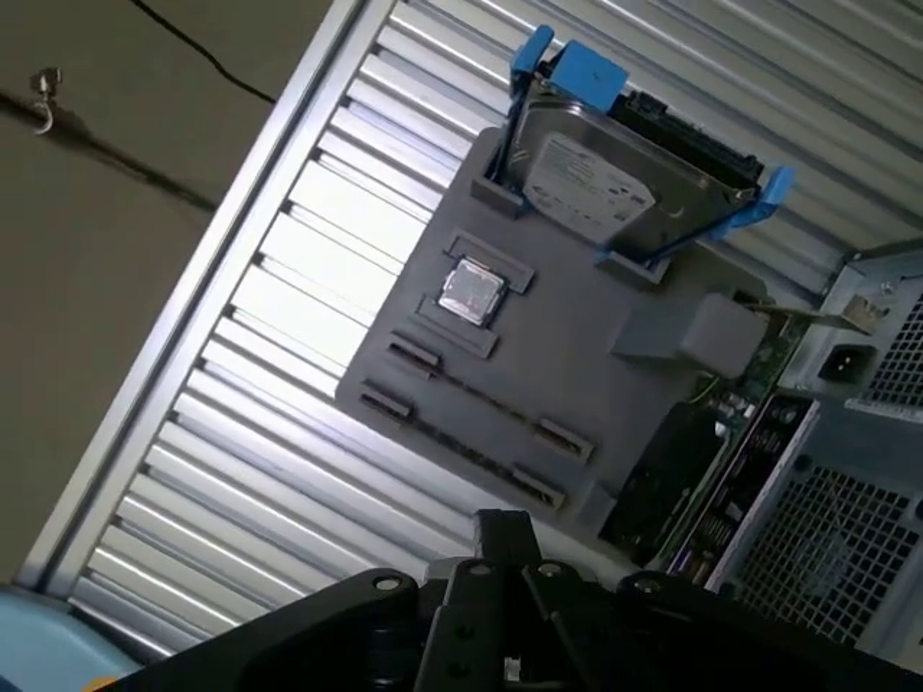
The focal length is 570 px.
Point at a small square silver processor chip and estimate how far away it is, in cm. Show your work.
Location: (472, 289)
Edge pixels: (448, 278), (497, 305)
Span in the image = sqrt((497 - 448)^2 + (305 - 278)^2) = 56 px
Real span: about 3.5 cm
Distance = focal length * real span / span in the image = 570 * 3.5 / 56 = 35.6 cm
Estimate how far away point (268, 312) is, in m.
0.374
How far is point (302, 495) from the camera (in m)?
0.377
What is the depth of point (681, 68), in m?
0.374
